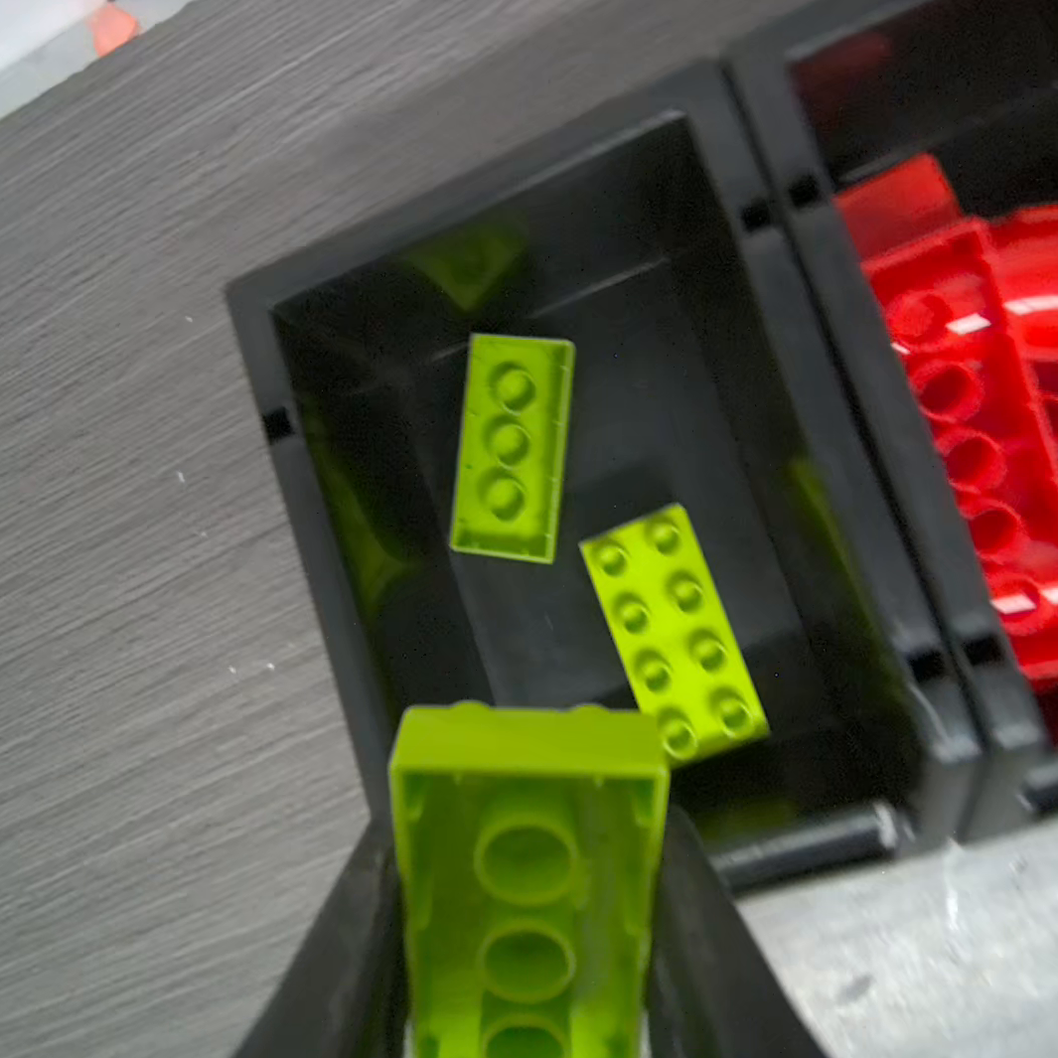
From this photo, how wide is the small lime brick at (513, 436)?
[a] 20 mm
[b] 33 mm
b
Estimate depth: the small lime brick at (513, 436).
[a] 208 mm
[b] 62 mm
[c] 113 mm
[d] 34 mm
a
